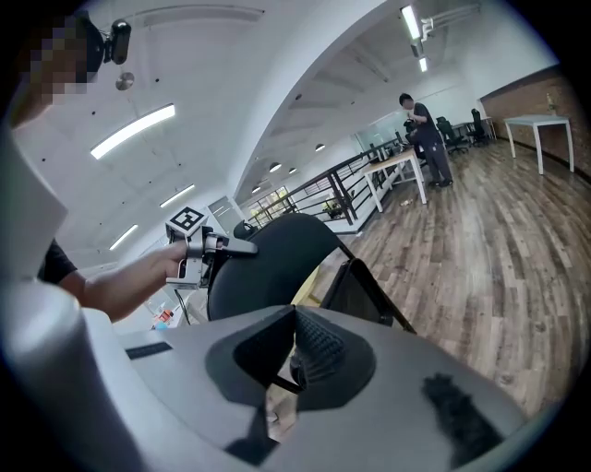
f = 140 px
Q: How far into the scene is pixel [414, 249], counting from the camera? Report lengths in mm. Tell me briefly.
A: Pixel [414, 249] sits 1102 mm from the camera.
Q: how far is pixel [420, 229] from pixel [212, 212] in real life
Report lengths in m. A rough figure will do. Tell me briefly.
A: The real-world distance between pixel [212, 212] and pixel [420, 229] is approximately 5.83 m.
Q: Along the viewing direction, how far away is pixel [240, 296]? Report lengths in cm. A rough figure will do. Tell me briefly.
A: The camera is separated from pixel [240, 296] by 26 cm.
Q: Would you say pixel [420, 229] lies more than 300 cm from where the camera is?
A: no
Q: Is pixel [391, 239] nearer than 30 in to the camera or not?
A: no
